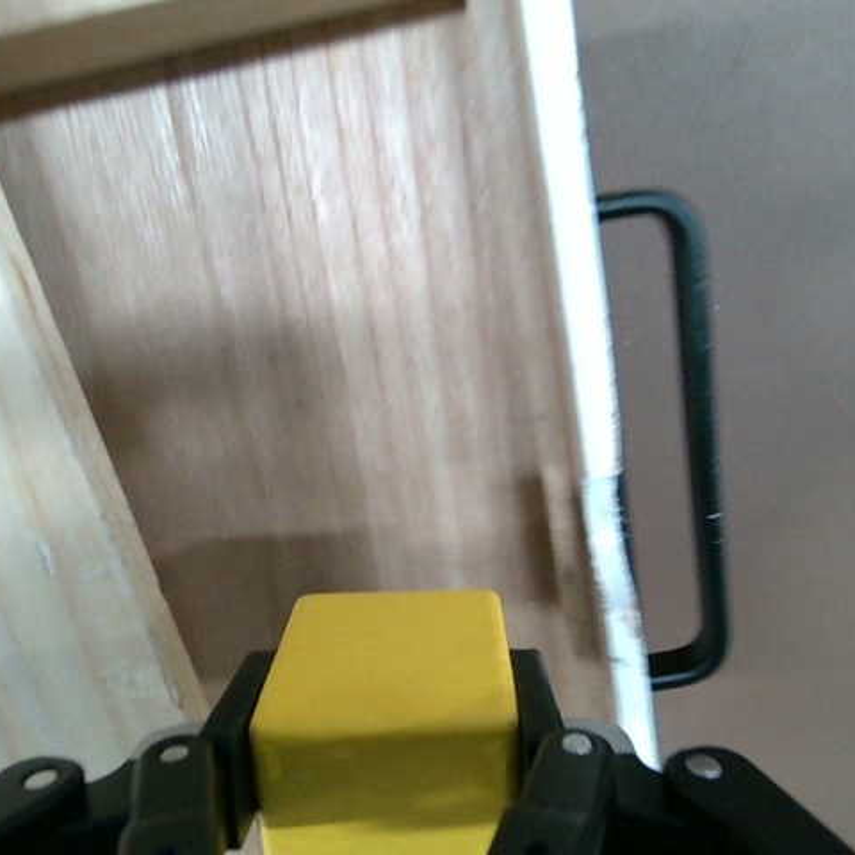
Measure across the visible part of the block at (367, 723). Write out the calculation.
True span ≈ 4.9 cm
Edges: (252, 723), (517, 723)
Span in pixels = 517 - 252 = 265 px
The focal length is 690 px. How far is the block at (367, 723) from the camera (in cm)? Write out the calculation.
Distance from the camera = focal length × true span / span in pixels = 690 × 4.9 / 265 = 12.8 cm
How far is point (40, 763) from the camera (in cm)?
10.8
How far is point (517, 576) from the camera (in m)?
0.240
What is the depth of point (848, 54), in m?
0.301
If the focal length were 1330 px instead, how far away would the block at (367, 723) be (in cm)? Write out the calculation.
Distance from the camera = focal length × true span / span in pixels = 1330 × 4.9 / 265 = 24.6 cm
